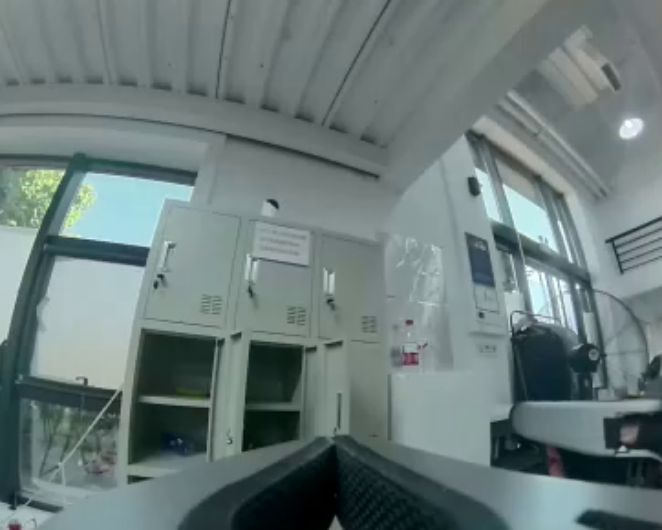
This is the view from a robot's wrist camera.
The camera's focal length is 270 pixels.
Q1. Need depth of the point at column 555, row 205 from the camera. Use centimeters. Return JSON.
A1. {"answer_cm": 446}

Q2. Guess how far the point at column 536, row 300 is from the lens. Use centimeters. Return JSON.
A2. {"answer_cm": 293}

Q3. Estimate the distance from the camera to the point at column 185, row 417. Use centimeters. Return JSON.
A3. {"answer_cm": 97}

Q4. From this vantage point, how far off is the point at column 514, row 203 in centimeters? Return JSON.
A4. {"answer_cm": 359}

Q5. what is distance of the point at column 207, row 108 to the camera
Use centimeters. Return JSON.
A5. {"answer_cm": 159}

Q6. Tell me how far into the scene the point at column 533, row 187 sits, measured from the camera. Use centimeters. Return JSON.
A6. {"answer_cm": 432}

